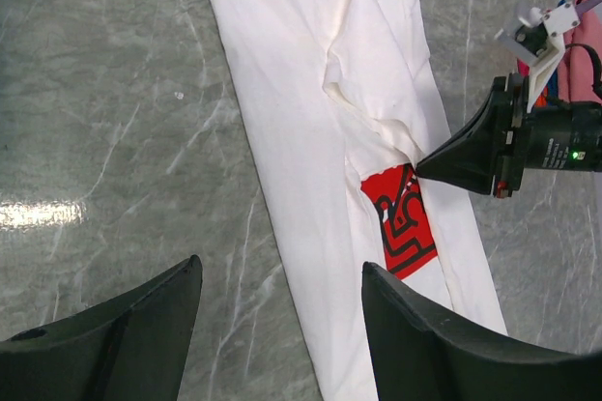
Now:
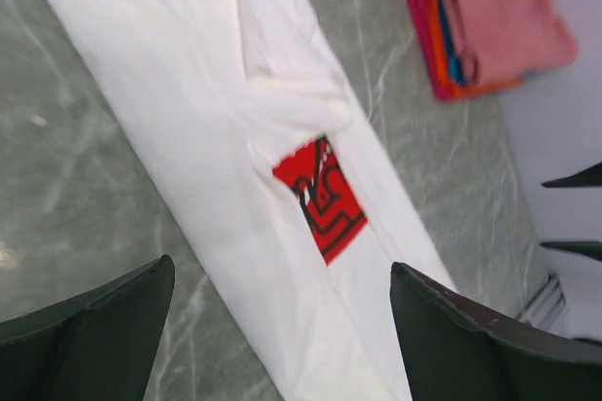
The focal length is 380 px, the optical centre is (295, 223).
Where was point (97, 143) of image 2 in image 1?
[219, 124]
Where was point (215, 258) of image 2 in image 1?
[292, 250]
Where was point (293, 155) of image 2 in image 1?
[381, 173]
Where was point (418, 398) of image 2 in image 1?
on the gripper
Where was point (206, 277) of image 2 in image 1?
[281, 265]
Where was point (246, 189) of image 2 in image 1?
[334, 195]
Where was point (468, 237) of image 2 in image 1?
[533, 297]
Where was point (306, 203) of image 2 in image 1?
[384, 221]
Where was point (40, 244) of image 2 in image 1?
[155, 199]
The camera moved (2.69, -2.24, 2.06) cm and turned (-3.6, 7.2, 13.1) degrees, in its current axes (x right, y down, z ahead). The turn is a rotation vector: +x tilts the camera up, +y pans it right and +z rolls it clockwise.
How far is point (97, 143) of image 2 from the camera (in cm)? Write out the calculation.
Match in image 1: (219, 124)
Lens distortion: small
With the camera's turn undone = (219, 124) rotated by (3.6, -7.2, -13.1) degrees = (142, 121)
Shift in x = 142 − 97 = 45 px
Pixels from centre = 142 − 295 = -153 px
Depth = (focal length × move right − pixels from centre × move ahead) ÷ shift = (380 × 2.69 − (-153) × 2.06) ÷ 45 = (1022.2 − (-315.18)) ÷ 45 = 1337.38 ÷ 45 = 29.7 cm
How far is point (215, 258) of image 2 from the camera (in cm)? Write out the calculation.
Match in image 1: (292, 250)
Lens distortion: small
With the camera's turn undone = (292, 250) rotated by (3.6, -7.2, -13.1) degrees = (248, 232)
Shift in x = 248 − 215 = 33 px
Pixels from centre = 248 − 295 = -47 px
Depth = (focal length × move right − pixels from centre × move ahead) ÷ shift = (380 × 2.69 − (-47) × 2.06) ÷ 33 = (1022.2 − (-96.82)) ÷ 33 = 1119.02 ÷ 33 = 33.9 cm
